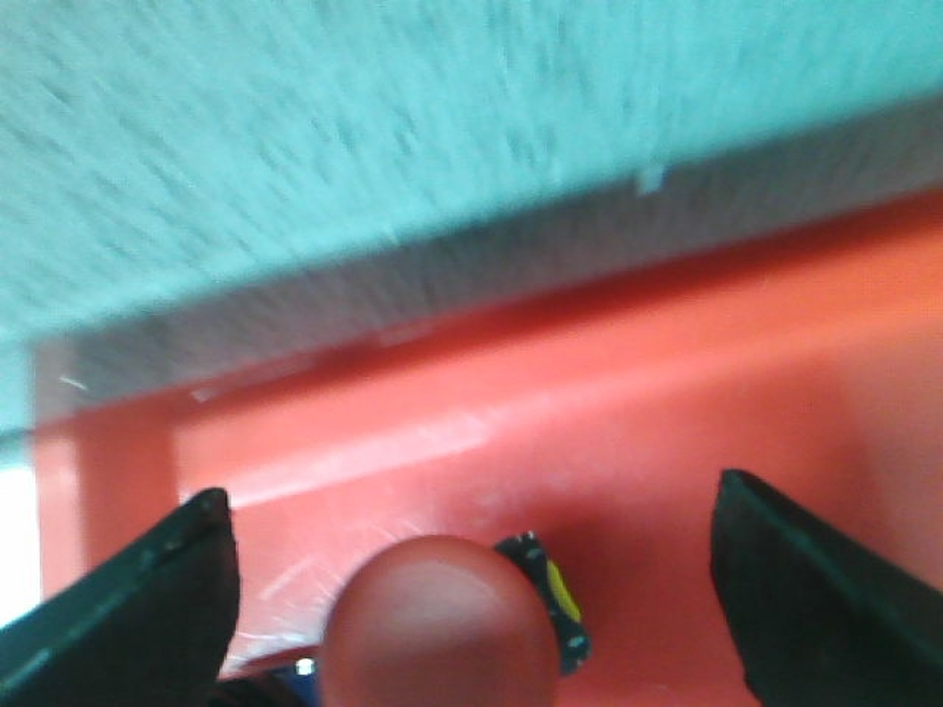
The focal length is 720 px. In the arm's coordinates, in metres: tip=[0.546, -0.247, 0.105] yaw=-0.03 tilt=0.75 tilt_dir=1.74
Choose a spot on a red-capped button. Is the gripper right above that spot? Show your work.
Red-capped button: pixel (428, 619)
Spot straight below the gripper: (480, 534)
Gap right in the picture ≈ -0.006 m
Gap up in the picture ≈ -0.012 m
Picture right, in the arm's axes = (cos(yaw), sin(yaw)) = (cos(-0.03), sin(-0.03)) = (1.000, -0.030)
Picture up, in the arm's axes = (-sin(yaw), cos(yaw)) = (0.030, 1.000)
Move = gap right · picture right + gap up · picture up = -0.006 · (1.000, -0.030) + (-0.012) · (0.030, 1.000) = (-0.006, -0.012) m
Goal = tip + move = (0.546, -0.247) + (-0.006, -0.012) = (0.540, -0.259) m
Length of the move = √((-0.006)² + (-0.012)²) = 0.013 m
Lined up (within 0.02 m)? 0.013 < 0.02, so yes
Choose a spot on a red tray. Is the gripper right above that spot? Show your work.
Red tray: pixel (665, 413)
Spot straight below the gripper: (480, 534)
Gap right in the picture ≈ 0.036 m
Gap up in the picture ≈ 0.033 m
Picture right, in the arm's axes = (cos(yaw), sin(yaw)) = (cos(-0.03), sin(-0.03)) = (1.000, -0.030)
Picture up, in the arm's axes = (-sin(yaw), cos(yaw)) = (0.030, 1.000)
Move = gap right · picture right + gap up · picture up = 0.036 · (1.000, -0.030) + 0.033 · (0.030, 1.000) = (0.037, 0.032) m
Goal = tip + move = (0.546, -0.247) + (0.037, 0.032) = (0.583, -0.215) m
Length of the move = √(0.037² + 0.032²) = 0.049 m
Lined up (within 0.02 m)? 0.049 ≥ 0.02, so no
